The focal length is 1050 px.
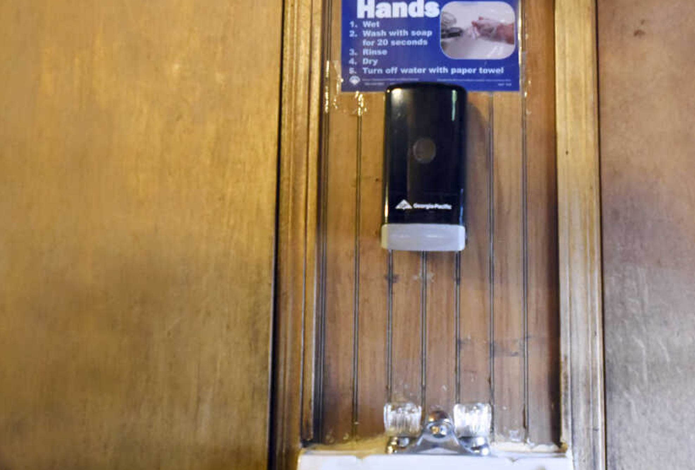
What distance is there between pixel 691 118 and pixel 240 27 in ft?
2.90

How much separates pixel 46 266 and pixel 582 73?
1.08m

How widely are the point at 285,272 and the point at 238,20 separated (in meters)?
0.50

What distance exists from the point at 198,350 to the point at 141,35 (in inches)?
24.4

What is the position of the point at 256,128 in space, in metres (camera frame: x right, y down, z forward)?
(-0.17, -0.20, 2.01)

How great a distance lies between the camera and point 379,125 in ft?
6.56

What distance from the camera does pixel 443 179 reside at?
6.18ft

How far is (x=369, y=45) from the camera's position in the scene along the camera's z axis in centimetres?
202

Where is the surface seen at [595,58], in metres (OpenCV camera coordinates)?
(0.48, -0.34, 1.98)

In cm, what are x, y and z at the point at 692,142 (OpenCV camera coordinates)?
(66, -18, 195)

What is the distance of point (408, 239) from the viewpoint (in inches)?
73.5

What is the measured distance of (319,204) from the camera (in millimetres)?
1979

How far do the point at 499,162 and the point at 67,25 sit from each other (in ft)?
2.88

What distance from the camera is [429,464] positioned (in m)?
1.81

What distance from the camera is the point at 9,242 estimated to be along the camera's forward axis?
2.02 meters

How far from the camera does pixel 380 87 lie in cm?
201

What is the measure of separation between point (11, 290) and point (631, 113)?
1.22 meters

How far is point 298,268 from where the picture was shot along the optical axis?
1.97 metres
